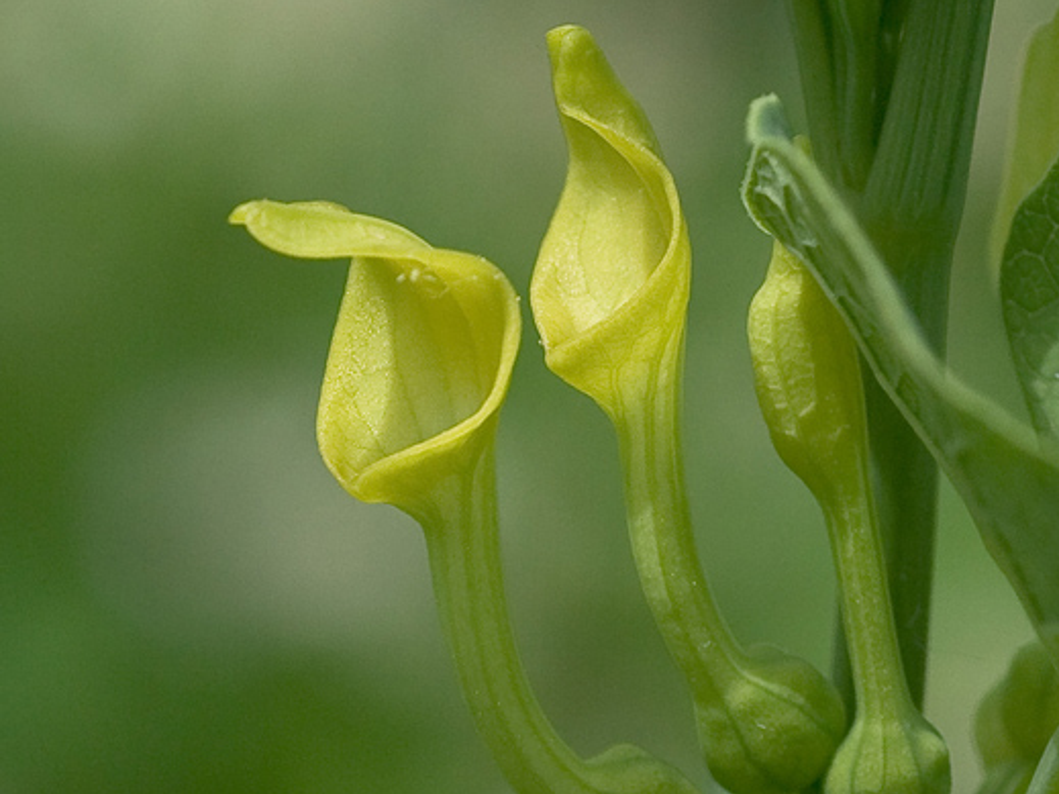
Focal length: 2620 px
- In the actual world, the flower lip seen at (609, 233) is how far from the curved flower tube seen at (641, 392)? Answer in a sentence.
- They're about 0.6cm apart.
- Could you estimate how far the flower lip seen at (609, 233) is from the camera? Tell me briefly.
- Looks like 10.0cm.
- Need depth of the curved flower tube seen at (641, 392) from the camera. Tell me briefly.
- About 10.1cm from the camera.
- What depth would a depth sensor at the camera report for point (788, 384)? Tell me briefly.
- 9.9cm from the camera.
- how far is it point (362, 366) to point (896, 546)
Answer in a sentence.
- I'd say 2.2cm.
- How far does the camera sit from point (658, 256)? Tell me briefly.
- Looks like 10.0cm.
- Say how far point (788, 384) is from point (658, 256). Answer in a sentence.
- My estimate is 0.7cm.
